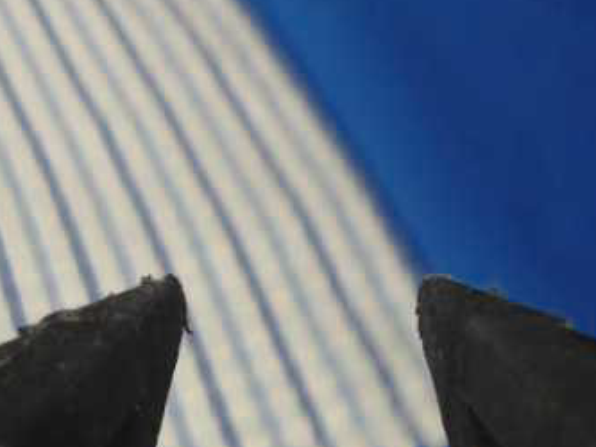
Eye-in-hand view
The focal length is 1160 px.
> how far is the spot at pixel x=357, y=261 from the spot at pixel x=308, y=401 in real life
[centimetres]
Somewhere around 6.2 cm.
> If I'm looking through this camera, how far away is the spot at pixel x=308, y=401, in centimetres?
The camera is 38.0 cm from the spot at pixel x=308, y=401.
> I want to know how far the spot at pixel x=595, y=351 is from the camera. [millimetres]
It's about 115 mm away.
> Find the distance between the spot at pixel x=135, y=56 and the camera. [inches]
Estimated at 19.4 in.
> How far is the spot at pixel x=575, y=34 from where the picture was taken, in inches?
Its depth is about 20.2 in.
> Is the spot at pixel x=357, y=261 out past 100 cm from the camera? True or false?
False
